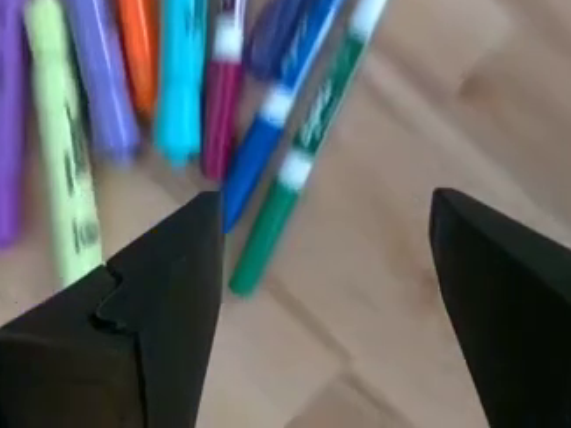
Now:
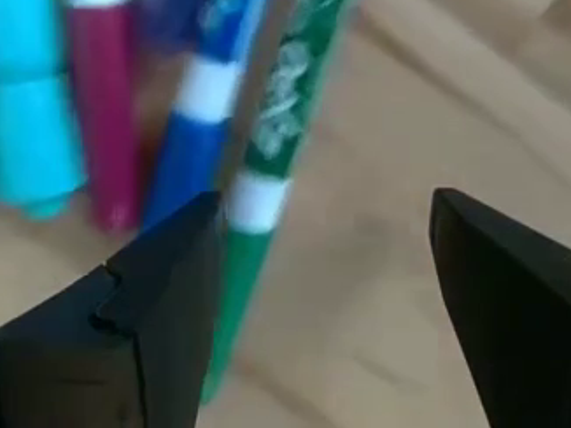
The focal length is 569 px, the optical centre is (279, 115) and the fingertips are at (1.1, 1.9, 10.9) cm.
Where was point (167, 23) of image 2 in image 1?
[263, 68]
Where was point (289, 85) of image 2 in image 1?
[320, 107]
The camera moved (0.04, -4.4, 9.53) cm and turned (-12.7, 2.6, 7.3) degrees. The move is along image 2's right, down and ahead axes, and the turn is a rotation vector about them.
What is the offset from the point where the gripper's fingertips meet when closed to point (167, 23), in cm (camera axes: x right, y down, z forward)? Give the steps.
Same point in image 1: (263, 68)
Lens distortion: small
Corrected for the turn = (263, 68) rotated by (12.7, -2.6, -7.3) degrees = (221, -59)
Shift in y = -59 - 23 = -82 px
Pixels from centre = -59 - 115 = -174 px
Depth = (focal length × move down - pixels from centre × move ahead) / shift = (569 × (-4.4) - (-174) × 9.53) / (-82) = (-2503.6 - (-1658.22)) / (-82) = -845.38 / (-82) = 10.3 cm
Right of the camera = (x - centre x) × depth / focal length = (167 - 279) × 10.3 / 569 = -2.0 cm
Down from the camera = (y - centre y) × depth / focal length = (23 - 115) × 10.3 / 569 = -1.7 cm
From the fingertips = (right, down, depth) - fingertips = (-2.0, -1.7, 10.3) - (1.1, 1.9, 10.9) = (-3.1, -3.6, -0.6) cm
Would closing now pinch that exact spot? no
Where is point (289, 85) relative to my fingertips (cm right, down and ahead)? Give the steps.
Same point in image 1: (320, 107)
Lens distortion: small
Corrected for the turn = (320, 107) rotated by (12.7, -2.6, -7.3) degrees = (285, -25)
Shift in y = -25 - 85 = -110 px
Pixels from centre = -25 - 115 = -140 px
Depth = (focal length × move down - pixels from centre × move ahead) / shift = (569 × (-4.4) - (-140) × 9.53) / (-110) = (-2503.6 - (-1334.2)) / (-110) = -1169.4 / (-110) = 10.6 cm
Right of the camera = (x - centre x) × depth / focal length = (289 - 279) × 10.6 / 569 = 0.2 cm
Down from the camera = (y - centre y) × depth / focal length = (85 - 115) × 10.6 / 569 = -0.6 cm
From the fingertips = (right, down, depth) - fingertips = (0.2, -0.6, 10.6) - (1.1, 1.9, 10.9) = (-0.9, -2.5, -0.3) cm
Would closing now pinch that exact spot? no
